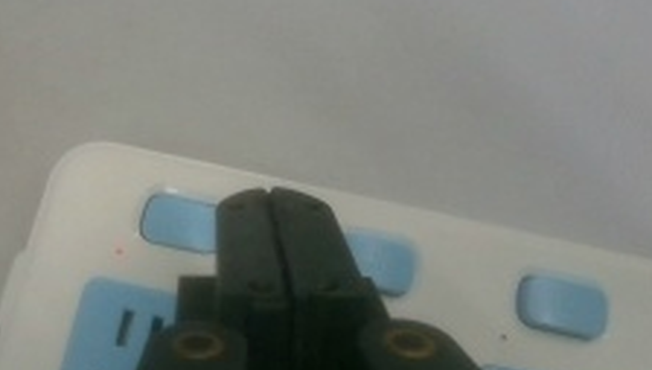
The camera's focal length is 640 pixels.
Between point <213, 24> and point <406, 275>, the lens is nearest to point <406, 275>.
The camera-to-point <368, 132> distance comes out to 18.6 centimeters.
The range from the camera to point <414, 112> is 19.1 centimeters.
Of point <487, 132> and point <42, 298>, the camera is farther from point <487, 132>.
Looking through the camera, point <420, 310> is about 14.1 centimeters away.
